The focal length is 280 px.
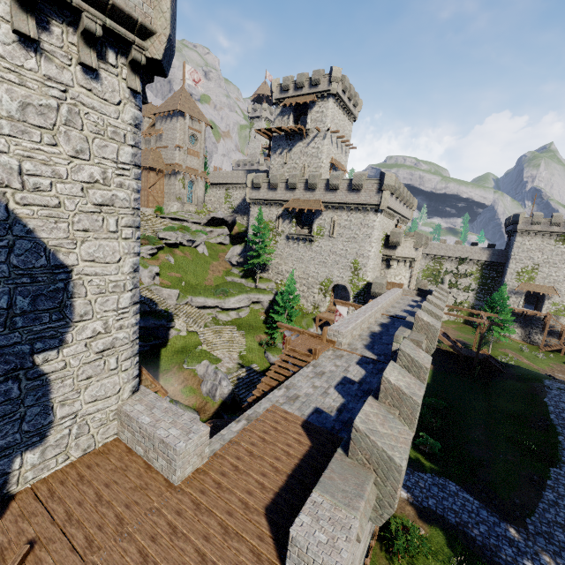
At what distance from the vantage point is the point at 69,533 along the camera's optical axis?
5.52m

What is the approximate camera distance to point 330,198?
36.0 metres

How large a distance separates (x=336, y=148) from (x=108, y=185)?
44.7 metres

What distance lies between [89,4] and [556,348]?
223 feet

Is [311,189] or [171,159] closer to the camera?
[311,189]

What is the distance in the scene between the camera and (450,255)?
59.9m

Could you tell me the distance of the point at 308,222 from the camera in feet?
129

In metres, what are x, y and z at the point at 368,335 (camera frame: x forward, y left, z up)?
(18.84, -5.74, -3.50)

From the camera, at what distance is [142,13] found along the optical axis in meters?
6.21

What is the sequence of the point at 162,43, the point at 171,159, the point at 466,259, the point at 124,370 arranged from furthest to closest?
the point at 466,259 > the point at 171,159 > the point at 124,370 > the point at 162,43

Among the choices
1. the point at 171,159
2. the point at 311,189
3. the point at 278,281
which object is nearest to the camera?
the point at 311,189

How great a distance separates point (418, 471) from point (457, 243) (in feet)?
183

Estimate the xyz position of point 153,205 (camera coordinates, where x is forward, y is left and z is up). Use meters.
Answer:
(47.12, 21.57, 12.89)

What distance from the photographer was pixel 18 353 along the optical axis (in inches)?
227

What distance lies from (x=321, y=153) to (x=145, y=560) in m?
45.0

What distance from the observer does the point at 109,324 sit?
285 inches

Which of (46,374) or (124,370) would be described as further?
(124,370)

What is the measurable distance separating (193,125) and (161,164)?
8.44 metres

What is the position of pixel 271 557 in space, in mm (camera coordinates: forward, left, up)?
(5473, 214, -5327)

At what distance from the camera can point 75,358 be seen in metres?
6.70

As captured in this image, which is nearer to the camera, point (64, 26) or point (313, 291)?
point (64, 26)

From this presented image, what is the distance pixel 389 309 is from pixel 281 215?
21.1 metres

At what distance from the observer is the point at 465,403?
30.1 metres
